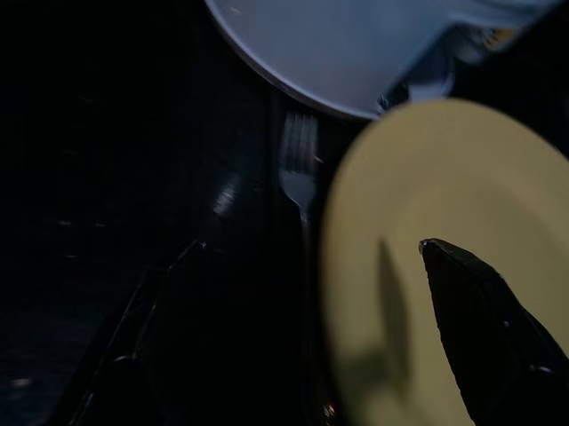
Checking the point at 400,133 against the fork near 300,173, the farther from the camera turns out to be the fork near 300,173.
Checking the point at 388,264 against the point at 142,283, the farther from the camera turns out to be the point at 388,264.
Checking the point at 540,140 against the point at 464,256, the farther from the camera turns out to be the point at 540,140.
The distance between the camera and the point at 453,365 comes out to 8.3cm.
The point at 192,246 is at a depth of 9.7cm.
